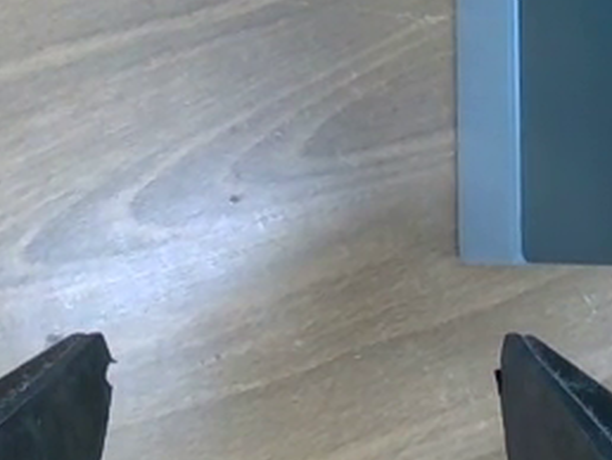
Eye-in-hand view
Straight-line distance, the surface at (371, 342) to the surface at (207, 314)?
A: 81 mm B: 52 mm
Answer:
B
Which object, the surface at (449, 226) or the surface at (523, 133), has more distance to the camera?
A: the surface at (523, 133) B: the surface at (449, 226)
Answer:
B
Estimate the camera's range to the surface at (302, 171).
A: 157 mm B: 551 mm C: 294 mm
Answer:
C
Work out how far the surface at (608, 27) is from the camera's viewpoint.
A: 323 mm B: 698 mm C: 150 mm D: 70 mm
Answer:
C
Q: distance between the surface at (523, 133) and the surface at (449, 226)?
A: 53 mm B: 84 mm C: 33 mm D: 135 mm
Answer:
B
